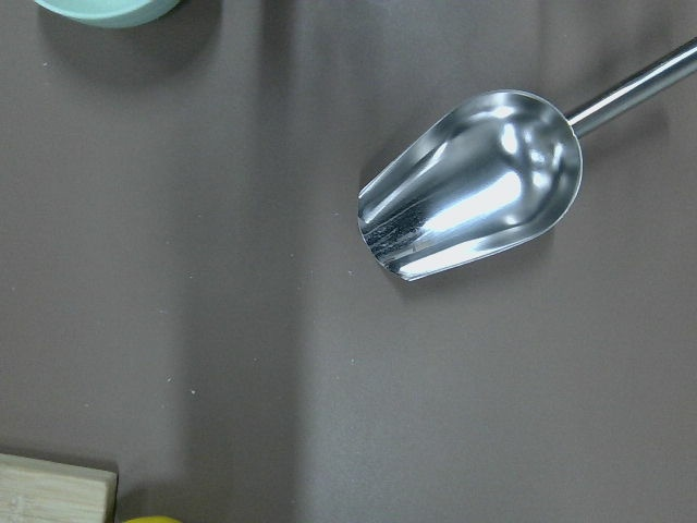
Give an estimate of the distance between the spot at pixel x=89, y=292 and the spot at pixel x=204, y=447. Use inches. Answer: My estimate is 5.5 inches.
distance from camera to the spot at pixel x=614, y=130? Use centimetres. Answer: About 35.5 centimetres.
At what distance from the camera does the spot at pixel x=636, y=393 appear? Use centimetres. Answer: 35.8 centimetres or so.
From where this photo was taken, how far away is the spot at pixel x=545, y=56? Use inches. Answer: 14.0 inches.
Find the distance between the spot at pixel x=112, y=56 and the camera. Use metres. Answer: Somewhere near 0.365 metres.
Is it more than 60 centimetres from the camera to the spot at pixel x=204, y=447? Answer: Nope.
